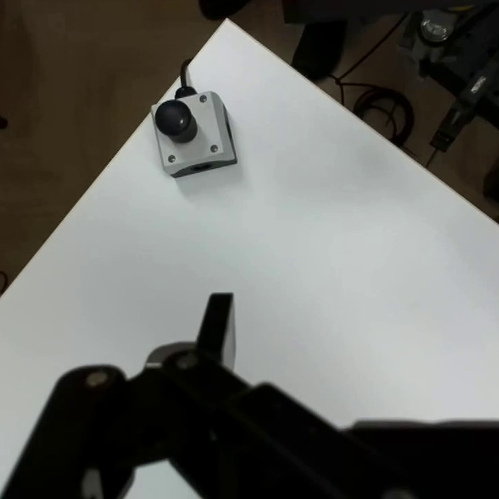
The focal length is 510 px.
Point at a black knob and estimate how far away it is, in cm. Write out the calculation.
Pixel: (175, 122)
Edges: (160, 105), (193, 138)
Apparent size = √((193 − 160)² + (138 − 105)²) = 47 px
True size ≈ 4.7 cm
Depth = focal length × true size / apparent size = 510 × 4.7 / 47 = 51.0 cm
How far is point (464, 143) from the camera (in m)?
1.373
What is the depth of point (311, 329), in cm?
58.7
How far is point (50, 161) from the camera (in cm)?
143.7
